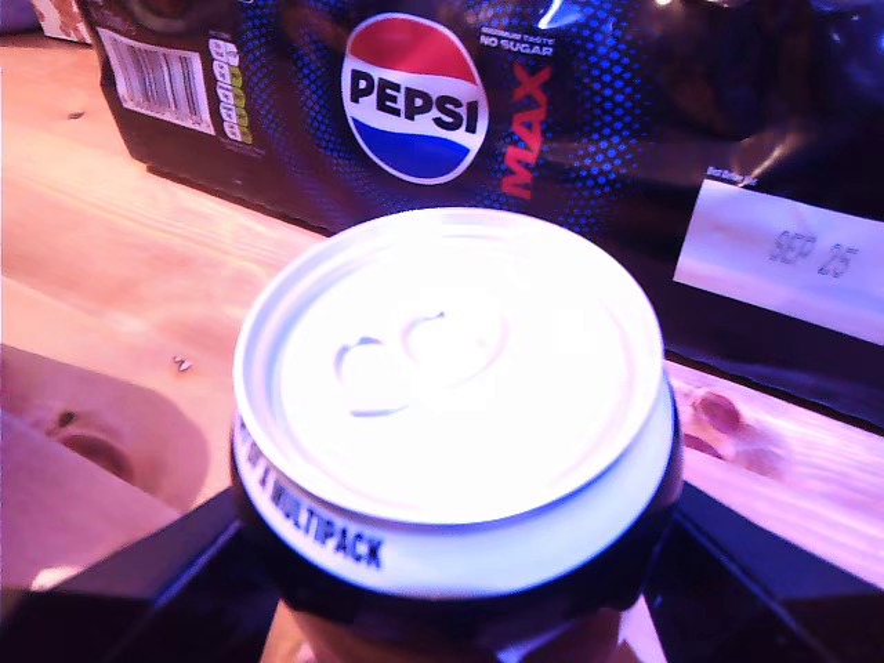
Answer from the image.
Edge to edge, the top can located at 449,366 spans 5.3 cm.
